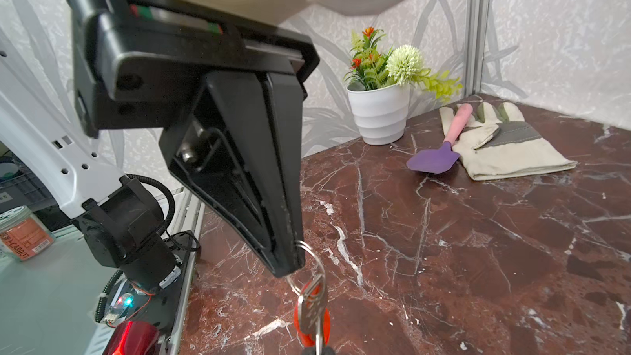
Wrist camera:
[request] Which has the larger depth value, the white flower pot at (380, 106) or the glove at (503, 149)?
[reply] white flower pot
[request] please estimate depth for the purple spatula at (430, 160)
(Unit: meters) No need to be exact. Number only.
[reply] 0.46
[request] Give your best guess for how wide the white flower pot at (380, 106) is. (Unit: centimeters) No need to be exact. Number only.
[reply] 11
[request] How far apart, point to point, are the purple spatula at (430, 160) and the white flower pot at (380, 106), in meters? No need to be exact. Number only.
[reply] 0.14
